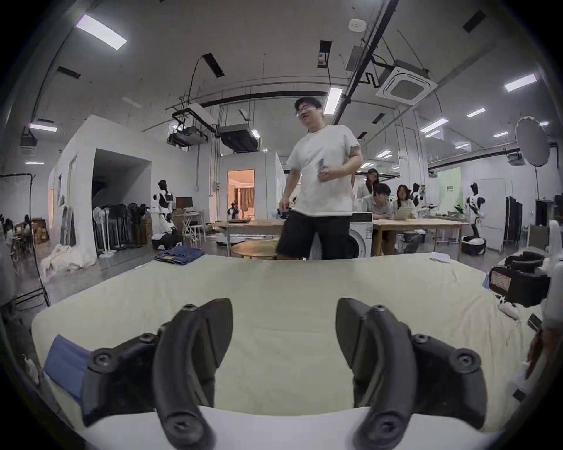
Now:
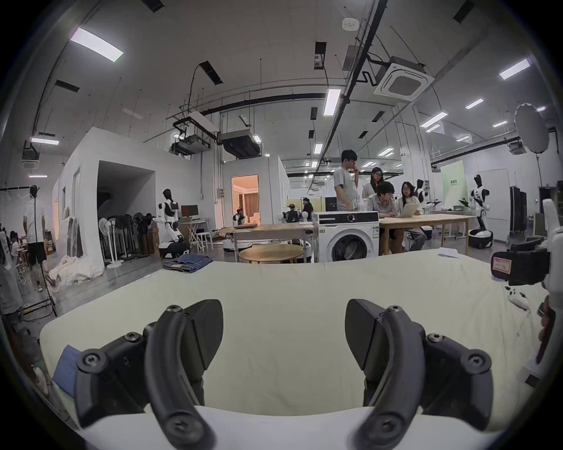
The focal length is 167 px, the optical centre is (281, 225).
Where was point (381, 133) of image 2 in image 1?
[380, 135]
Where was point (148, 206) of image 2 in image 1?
[143, 197]
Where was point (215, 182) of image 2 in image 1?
[211, 175]
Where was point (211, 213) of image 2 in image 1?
[206, 206]
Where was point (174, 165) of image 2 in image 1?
[171, 156]
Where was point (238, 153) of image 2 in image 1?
[236, 147]
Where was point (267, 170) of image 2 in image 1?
[264, 165]
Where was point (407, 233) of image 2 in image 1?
[400, 235]
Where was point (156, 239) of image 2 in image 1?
[149, 230]
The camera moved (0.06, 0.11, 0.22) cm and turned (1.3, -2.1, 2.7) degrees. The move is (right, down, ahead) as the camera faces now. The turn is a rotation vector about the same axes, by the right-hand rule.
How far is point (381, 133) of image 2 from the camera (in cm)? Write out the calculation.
Match in image 1: (380, 135)
Lens distortion: too large to triangulate
Depth ≈ 629.3 cm
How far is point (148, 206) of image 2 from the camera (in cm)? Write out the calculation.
Match in image 1: (143, 197)
Lens distortion: too large to triangulate
Depth ≈ 389.7 cm
